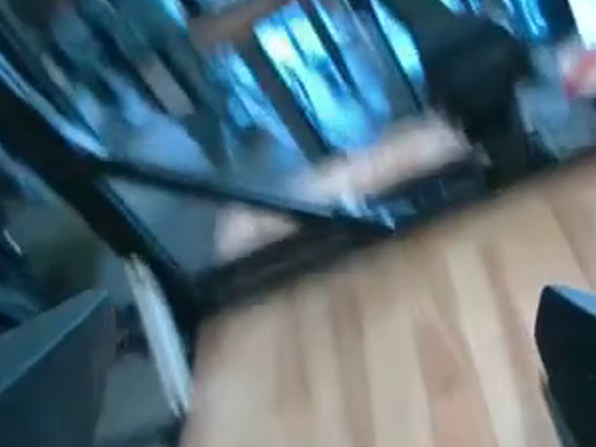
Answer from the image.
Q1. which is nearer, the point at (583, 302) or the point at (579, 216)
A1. Looks like the point at (583, 302).

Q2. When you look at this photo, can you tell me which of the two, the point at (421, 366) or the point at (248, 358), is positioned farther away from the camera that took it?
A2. The point at (248, 358), by depth.

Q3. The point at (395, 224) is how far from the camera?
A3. Roughly 62.3 cm.

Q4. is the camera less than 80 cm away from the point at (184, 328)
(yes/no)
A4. Yes.

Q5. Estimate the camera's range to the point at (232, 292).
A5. It's 68.6 cm away.

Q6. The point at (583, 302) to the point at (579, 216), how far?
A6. That's roughly 46.5 cm.

